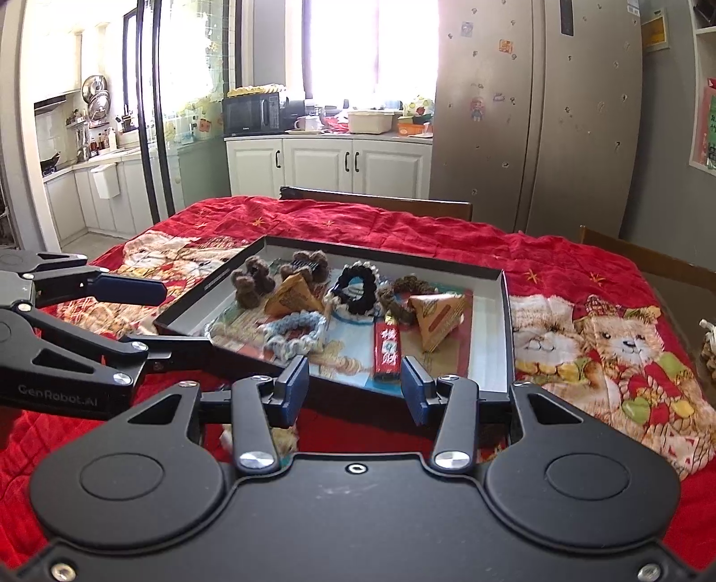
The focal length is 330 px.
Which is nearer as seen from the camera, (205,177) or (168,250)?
(168,250)

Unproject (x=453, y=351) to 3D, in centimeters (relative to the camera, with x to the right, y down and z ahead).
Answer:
(9.2, 6.4, 29.9)

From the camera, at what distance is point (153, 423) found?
67mm

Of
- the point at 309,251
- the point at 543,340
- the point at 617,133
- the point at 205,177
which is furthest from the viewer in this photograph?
the point at 205,177

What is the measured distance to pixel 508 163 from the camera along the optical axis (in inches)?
47.28

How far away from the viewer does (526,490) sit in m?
0.04

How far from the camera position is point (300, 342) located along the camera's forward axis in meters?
0.29

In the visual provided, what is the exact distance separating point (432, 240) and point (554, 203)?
1.01 m

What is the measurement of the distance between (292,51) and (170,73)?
866 millimetres

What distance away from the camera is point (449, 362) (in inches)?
11.25

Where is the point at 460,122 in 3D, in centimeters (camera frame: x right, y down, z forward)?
(42.0, -64.5, 119.0)

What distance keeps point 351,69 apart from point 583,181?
1.65m

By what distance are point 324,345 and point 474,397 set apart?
9.29 inches

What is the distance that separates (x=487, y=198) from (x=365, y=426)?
50.52 inches

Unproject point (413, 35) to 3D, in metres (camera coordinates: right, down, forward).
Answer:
(0.366, -1.577, 1.683)

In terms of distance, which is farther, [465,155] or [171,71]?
[171,71]

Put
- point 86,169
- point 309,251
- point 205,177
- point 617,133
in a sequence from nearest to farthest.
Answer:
1. point 309,251
2. point 617,133
3. point 205,177
4. point 86,169

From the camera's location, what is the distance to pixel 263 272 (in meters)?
0.36

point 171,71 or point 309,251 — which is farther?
point 171,71

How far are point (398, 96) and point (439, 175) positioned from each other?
942mm

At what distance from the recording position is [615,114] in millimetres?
916

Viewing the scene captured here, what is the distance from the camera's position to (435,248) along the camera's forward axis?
0.50 meters

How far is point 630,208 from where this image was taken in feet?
3.60
